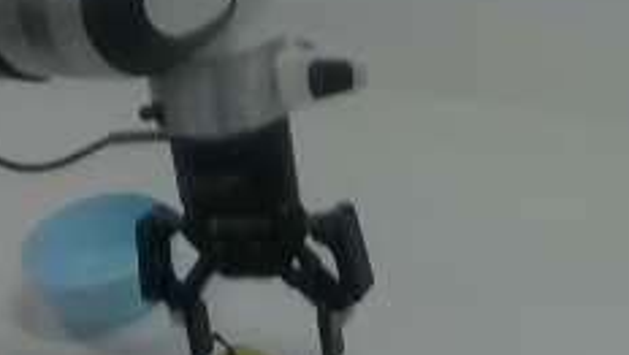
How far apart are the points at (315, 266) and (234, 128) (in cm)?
11.0
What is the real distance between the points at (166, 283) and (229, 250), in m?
0.06
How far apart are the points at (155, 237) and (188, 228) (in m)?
0.02
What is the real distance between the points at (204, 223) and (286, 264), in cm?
5.9
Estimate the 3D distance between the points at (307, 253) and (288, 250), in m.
0.03
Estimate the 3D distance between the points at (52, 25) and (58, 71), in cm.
4.4
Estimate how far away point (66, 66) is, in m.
0.89
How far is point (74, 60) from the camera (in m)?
0.88
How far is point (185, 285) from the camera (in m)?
1.05
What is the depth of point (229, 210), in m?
0.99
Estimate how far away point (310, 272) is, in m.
1.02
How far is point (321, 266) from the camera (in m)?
1.04
